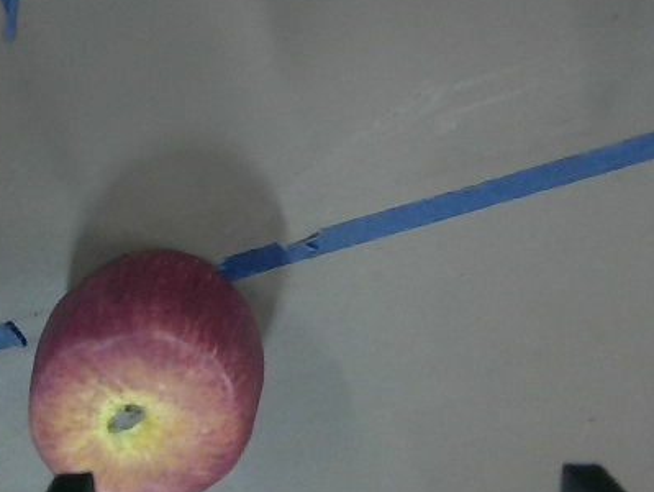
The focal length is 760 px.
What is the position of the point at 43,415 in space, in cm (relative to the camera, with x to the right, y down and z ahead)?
(-8.2, 4.9, 21.7)

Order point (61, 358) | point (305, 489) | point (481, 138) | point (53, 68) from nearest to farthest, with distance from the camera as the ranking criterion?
point (61, 358), point (53, 68), point (481, 138), point (305, 489)

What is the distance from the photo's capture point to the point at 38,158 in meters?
0.248

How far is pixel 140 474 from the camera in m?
0.225

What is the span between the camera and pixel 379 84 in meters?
0.250

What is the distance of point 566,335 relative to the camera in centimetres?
29.8

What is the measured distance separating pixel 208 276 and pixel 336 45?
3.38 inches

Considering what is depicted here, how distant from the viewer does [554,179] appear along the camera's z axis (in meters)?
0.271

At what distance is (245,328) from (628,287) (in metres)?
0.146

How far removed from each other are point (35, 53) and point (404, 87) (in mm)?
120

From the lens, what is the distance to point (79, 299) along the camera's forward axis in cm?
23.1

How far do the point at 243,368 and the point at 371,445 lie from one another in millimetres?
101

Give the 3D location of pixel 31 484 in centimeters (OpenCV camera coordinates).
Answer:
(-11.9, 9.6, 30.3)

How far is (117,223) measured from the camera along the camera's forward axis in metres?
0.261

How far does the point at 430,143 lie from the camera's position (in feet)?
0.854

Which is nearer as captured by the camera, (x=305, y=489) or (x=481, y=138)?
(x=481, y=138)

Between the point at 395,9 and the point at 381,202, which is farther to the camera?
the point at 381,202

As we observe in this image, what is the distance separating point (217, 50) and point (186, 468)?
129 mm

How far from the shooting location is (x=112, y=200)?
0.257 m

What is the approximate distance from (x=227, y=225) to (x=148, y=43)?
68mm

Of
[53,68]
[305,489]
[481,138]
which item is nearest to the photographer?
[53,68]

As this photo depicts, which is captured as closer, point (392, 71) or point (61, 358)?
point (61, 358)

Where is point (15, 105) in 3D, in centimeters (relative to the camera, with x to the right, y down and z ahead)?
(-10.2, -4.6, 24.0)
